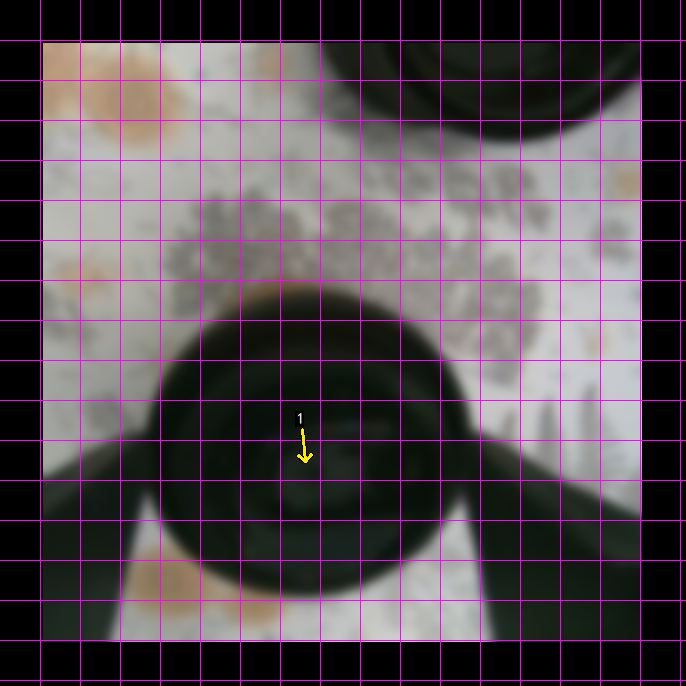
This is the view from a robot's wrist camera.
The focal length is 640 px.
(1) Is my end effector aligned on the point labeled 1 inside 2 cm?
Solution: Yes.
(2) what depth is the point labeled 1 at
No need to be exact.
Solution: 16 cm.
